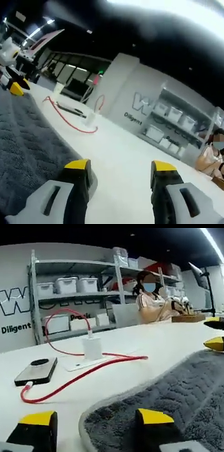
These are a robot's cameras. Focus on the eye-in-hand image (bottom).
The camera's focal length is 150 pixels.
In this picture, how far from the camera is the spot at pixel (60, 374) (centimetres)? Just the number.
29.1

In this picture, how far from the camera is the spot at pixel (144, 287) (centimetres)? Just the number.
144.9

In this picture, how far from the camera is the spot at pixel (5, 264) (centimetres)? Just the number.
177.6

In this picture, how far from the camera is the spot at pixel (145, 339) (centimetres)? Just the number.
56.1

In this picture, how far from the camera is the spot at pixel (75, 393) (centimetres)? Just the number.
20.4

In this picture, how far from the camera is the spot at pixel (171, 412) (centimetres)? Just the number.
12.0

